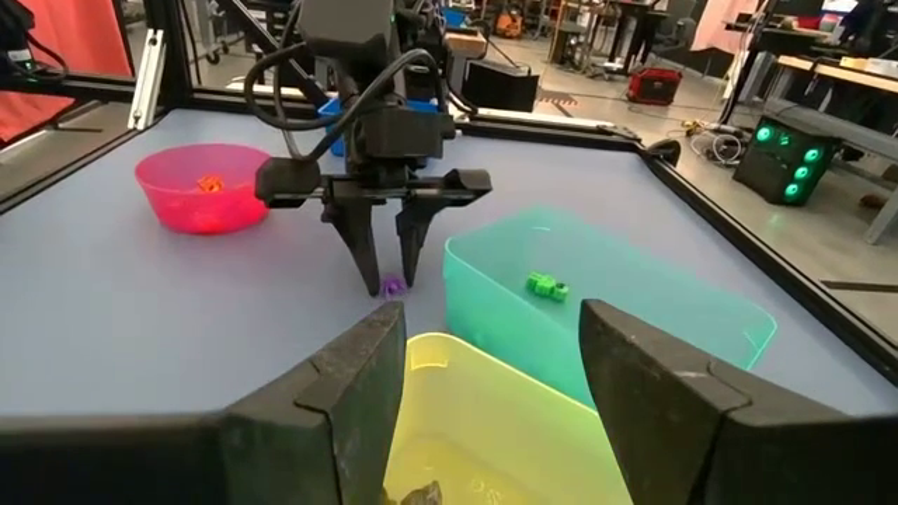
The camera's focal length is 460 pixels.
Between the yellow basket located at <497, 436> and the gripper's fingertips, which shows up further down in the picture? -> The yellow basket located at <497, 436>
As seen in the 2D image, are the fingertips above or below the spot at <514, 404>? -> Above
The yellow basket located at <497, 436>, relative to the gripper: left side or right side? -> Right
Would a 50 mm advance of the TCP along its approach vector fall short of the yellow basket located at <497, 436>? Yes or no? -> Yes
